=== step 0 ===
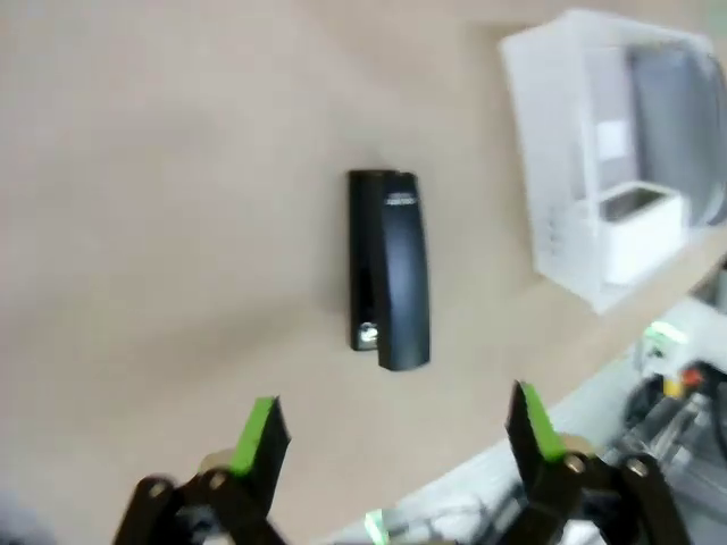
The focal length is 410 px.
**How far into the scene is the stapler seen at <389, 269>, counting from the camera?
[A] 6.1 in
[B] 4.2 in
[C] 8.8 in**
[C] 8.8 in

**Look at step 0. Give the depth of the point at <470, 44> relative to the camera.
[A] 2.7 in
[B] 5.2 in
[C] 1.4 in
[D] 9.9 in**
[D] 9.9 in

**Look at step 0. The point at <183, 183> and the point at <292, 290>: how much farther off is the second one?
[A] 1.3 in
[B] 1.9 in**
[B] 1.9 in

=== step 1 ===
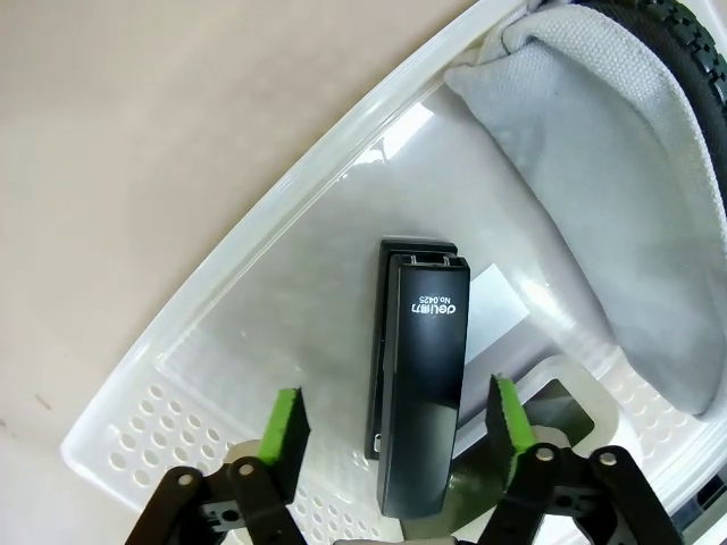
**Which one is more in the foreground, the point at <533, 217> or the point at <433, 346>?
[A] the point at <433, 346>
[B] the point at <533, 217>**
[A] the point at <433, 346>

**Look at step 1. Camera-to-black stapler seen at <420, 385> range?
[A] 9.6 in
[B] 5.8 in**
[B] 5.8 in

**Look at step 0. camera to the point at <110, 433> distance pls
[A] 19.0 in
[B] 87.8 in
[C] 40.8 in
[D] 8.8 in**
[D] 8.8 in

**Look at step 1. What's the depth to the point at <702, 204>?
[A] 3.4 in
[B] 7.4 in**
[A] 3.4 in

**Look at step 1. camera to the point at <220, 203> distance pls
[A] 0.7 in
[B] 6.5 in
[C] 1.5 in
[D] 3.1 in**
[B] 6.5 in

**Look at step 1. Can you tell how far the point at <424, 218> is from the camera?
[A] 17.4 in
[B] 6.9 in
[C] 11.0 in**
[B] 6.9 in

